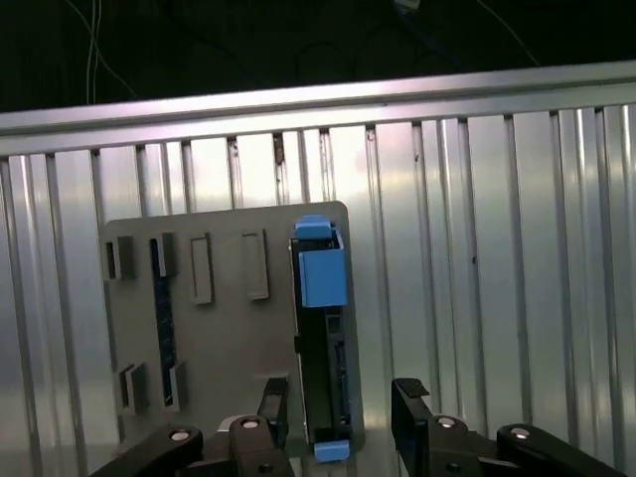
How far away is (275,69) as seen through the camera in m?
1.139

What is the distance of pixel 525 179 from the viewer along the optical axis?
1.127ft

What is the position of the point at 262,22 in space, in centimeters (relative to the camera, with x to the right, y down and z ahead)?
(-15.3, -64.0, 113.6)

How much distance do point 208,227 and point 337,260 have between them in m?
0.184

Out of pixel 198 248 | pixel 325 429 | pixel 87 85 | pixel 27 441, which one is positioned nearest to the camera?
pixel 325 429

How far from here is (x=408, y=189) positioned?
0.344 metres

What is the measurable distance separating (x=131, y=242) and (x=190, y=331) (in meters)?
0.091

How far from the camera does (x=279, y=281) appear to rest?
0.336 metres

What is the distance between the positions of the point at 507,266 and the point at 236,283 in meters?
0.237

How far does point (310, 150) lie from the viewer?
0.343 metres

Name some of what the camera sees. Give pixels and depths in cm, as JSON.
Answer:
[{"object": "disk", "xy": [320, 337], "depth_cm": 18.8}]

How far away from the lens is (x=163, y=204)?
34.4 cm

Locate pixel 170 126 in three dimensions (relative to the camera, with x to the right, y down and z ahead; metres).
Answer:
(-0.127, -0.101, 0.342)

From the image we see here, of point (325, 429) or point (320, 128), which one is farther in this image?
point (320, 128)

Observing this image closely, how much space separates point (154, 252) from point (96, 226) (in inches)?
2.84

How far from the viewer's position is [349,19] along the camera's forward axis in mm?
1137

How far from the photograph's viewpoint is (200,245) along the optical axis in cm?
32.8
